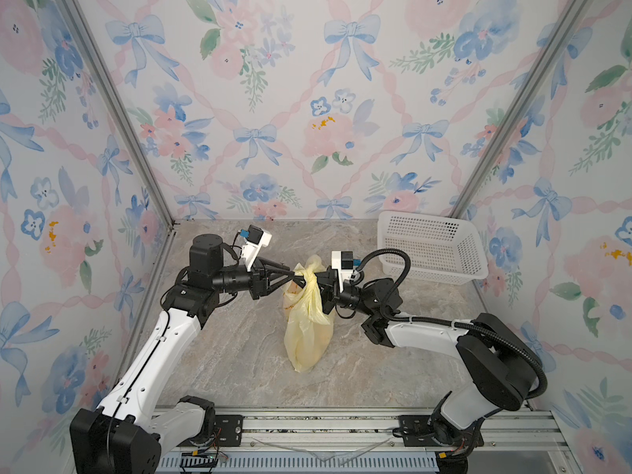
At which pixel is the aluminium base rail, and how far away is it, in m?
(277, 440), 0.752 m
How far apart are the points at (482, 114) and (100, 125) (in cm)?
114.1
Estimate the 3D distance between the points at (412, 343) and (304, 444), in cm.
39.8
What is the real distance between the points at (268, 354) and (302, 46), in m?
0.874
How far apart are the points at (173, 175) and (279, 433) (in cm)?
92.5
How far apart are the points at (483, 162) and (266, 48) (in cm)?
80.6
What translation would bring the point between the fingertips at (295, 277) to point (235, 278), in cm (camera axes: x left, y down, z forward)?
12.5, -0.2, -6.8
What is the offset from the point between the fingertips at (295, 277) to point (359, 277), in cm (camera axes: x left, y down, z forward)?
-14.9, 0.2, 0.3
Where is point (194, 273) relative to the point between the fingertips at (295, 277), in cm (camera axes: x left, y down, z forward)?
19.5, -1.6, -11.2
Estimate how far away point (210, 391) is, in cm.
82.5
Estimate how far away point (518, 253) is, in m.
0.904
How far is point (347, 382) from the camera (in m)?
0.839
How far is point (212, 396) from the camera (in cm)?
81.6
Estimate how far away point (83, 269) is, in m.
0.756
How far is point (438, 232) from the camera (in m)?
1.137
